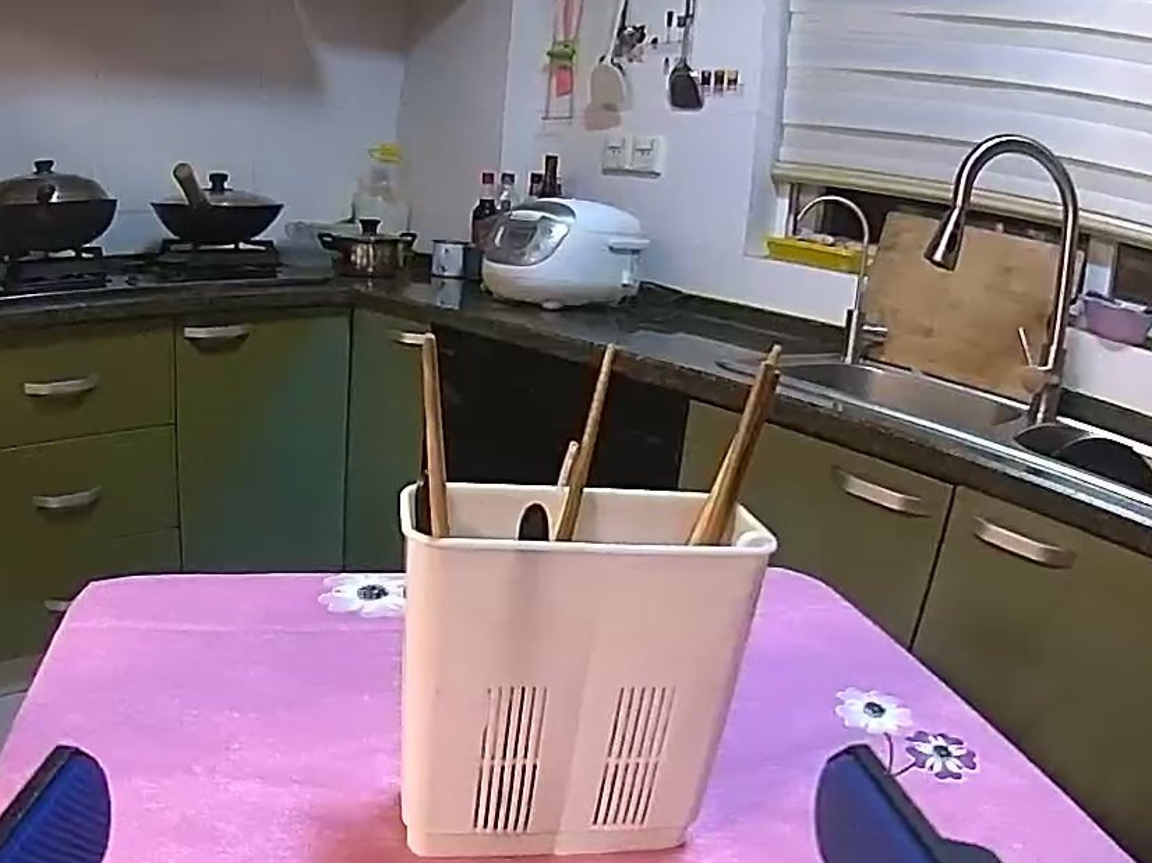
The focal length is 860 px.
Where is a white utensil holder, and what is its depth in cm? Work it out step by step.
Location: (573, 676)
Opposite edges: (405, 669), (738, 669)
Apparent span = 738 - 405 = 333 px
Physical span ≈ 13.4 cm
Depth = focal length × physical span / apparent span = 860 × 13.4 / 333 = 34.6 cm
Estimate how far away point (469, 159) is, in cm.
209.9
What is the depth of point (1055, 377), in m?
1.060
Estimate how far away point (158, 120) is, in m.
1.873
